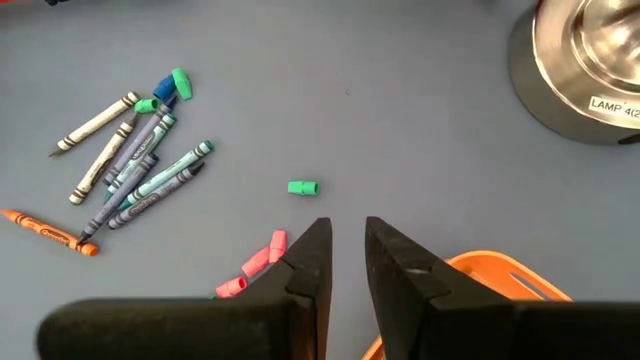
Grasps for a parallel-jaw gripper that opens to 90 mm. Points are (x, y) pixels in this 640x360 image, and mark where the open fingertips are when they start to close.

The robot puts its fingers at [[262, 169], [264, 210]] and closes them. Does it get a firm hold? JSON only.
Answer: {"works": false, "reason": "misses"}

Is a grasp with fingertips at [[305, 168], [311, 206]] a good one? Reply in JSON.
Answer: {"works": true}

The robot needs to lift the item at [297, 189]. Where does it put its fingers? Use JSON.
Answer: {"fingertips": [[303, 167], [303, 209]]}

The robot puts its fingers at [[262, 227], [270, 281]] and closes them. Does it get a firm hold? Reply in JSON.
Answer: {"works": false, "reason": "slips"}

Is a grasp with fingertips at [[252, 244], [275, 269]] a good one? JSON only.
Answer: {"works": true}

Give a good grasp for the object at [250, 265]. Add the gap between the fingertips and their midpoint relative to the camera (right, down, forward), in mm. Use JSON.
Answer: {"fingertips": [[251, 237], [284, 268]], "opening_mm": 34, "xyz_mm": [-37, 56, 244]}

